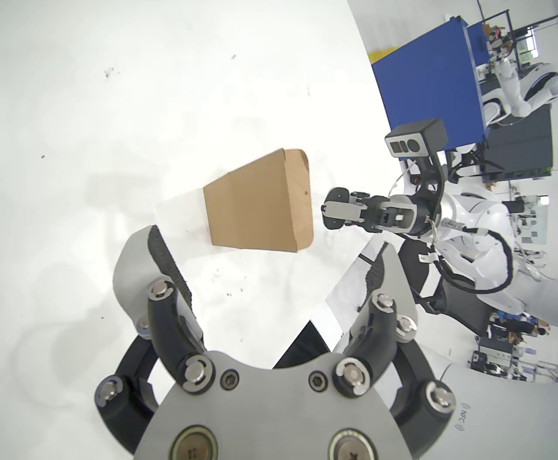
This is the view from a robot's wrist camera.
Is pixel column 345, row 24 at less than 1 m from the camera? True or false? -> true
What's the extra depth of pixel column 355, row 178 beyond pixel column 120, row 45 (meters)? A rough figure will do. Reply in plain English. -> Around 0.27 m deeper.
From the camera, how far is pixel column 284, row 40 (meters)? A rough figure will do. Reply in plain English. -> About 0.36 m.
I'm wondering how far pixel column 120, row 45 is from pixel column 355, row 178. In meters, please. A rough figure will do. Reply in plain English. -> Around 0.47 m.
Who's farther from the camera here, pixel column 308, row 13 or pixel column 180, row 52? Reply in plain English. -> Pixel column 308, row 13.
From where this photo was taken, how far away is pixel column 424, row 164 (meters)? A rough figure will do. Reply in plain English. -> 0.27 m or so.
